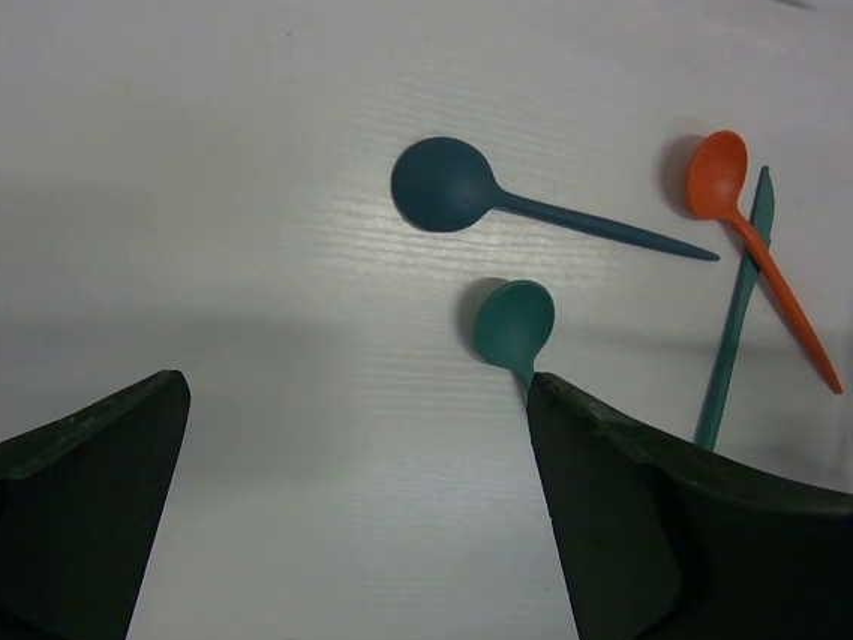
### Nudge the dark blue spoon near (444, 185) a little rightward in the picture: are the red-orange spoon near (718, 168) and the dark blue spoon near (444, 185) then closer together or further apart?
Closer together.

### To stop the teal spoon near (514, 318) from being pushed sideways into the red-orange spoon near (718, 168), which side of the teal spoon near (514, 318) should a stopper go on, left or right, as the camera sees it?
Right.

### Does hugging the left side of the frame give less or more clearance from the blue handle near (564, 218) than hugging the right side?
More.

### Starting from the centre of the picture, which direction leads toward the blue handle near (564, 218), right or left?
Right.

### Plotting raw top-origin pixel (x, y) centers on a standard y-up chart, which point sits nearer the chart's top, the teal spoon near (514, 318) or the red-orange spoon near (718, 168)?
The teal spoon.

